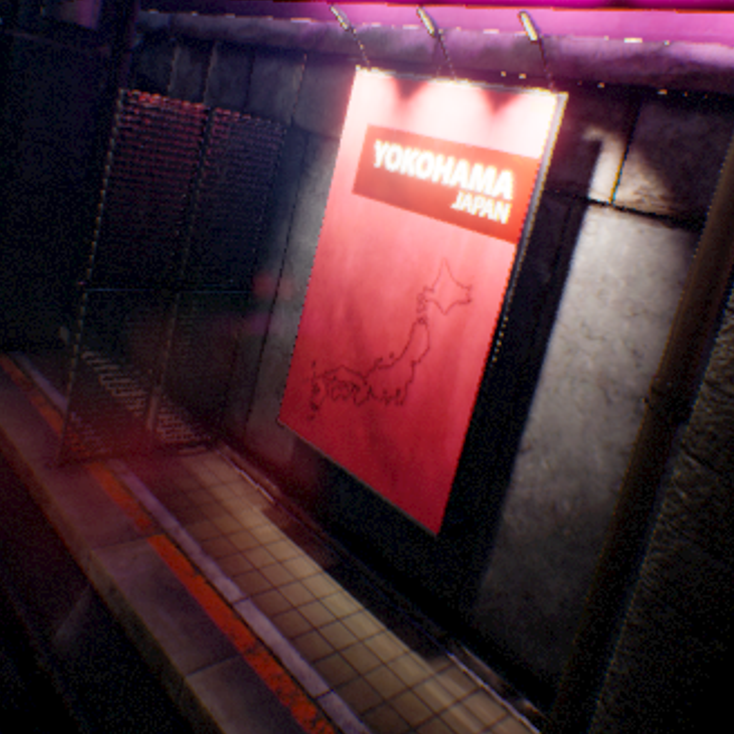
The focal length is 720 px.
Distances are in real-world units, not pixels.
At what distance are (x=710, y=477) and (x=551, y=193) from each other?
376cm

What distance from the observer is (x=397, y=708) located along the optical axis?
23.6 feet

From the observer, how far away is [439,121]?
7.01 m

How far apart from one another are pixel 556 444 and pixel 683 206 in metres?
2.50

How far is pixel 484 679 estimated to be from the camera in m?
7.84

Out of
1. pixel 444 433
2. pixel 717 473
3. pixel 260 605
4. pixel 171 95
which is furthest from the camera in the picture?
pixel 171 95

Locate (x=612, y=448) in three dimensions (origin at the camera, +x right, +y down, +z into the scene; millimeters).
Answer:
(2192, 670, 6839)

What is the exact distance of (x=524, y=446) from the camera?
744 centimetres

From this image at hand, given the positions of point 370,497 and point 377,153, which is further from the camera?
point 370,497

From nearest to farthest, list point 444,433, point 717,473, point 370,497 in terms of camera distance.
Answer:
1. point 717,473
2. point 444,433
3. point 370,497

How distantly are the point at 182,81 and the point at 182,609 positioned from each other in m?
8.27

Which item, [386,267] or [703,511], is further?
[386,267]

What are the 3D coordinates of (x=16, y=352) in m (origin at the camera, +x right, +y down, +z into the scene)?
(-6.16, -0.31, 12.31)

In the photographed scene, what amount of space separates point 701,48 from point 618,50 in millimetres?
709

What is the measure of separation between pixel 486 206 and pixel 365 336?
80.3 inches

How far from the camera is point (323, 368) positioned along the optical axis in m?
8.43

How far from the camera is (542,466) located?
24.0 ft

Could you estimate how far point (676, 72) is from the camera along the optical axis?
19.2ft

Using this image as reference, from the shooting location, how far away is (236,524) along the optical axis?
30.2 feet

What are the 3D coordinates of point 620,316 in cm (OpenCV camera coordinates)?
(228, -51, 663)

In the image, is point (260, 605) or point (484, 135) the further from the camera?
point (260, 605)

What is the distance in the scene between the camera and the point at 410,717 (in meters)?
7.13

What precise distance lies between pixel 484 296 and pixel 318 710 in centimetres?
398
